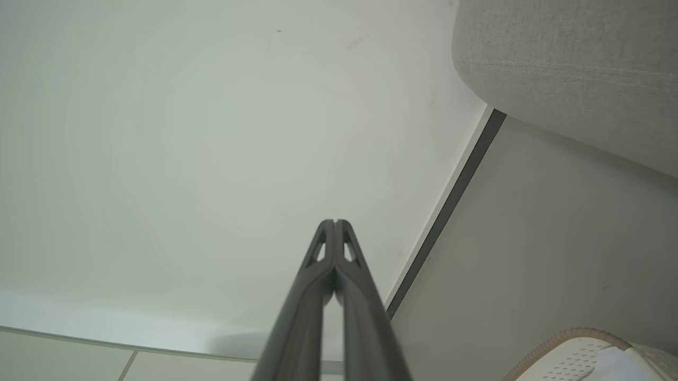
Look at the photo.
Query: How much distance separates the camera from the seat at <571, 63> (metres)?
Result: approx. 0.187 m
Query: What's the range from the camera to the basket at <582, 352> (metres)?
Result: approx. 0.329 m
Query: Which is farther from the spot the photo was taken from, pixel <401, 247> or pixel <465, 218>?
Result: pixel <401, 247>
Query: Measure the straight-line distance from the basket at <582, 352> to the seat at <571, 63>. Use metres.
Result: approx. 0.368 m
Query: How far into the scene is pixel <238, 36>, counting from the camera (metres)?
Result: approx. 0.538 m
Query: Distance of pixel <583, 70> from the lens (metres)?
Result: approx. 0.181 m
